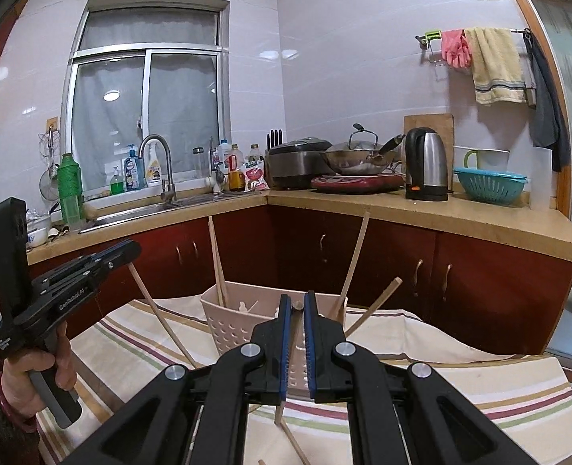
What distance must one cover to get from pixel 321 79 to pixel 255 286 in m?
1.46

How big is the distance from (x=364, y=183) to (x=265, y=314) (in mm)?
640

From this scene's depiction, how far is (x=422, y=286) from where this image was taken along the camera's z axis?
21.36 inches

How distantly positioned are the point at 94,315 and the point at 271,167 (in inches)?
39.88

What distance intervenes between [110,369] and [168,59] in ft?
5.81

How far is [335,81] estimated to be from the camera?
1242mm

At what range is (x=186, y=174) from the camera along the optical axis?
1.46 m

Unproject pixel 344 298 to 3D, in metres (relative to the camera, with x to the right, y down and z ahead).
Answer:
(0.069, 0.078, 0.276)

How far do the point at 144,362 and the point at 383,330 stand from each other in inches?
17.92

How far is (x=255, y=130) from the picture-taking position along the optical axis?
5.114 feet

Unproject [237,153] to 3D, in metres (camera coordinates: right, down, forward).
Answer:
(-0.274, -0.445, 1.316)

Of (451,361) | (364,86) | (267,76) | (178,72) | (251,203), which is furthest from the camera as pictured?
(267,76)

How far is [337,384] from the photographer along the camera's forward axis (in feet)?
0.20

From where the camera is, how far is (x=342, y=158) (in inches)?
35.55

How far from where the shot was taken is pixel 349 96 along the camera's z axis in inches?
47.18

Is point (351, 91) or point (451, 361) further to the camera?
point (351, 91)

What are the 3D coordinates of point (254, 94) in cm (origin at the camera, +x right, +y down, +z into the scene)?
(-22.9, -95.6, 149.6)

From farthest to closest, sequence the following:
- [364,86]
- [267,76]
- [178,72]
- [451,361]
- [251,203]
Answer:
1. [267,76]
2. [178,72]
3. [364,86]
4. [251,203]
5. [451,361]

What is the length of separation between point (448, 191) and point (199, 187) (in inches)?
51.07

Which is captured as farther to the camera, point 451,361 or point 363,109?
point 363,109

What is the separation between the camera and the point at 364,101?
113.7 cm

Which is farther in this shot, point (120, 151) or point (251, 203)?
point (120, 151)

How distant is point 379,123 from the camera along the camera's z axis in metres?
1.10
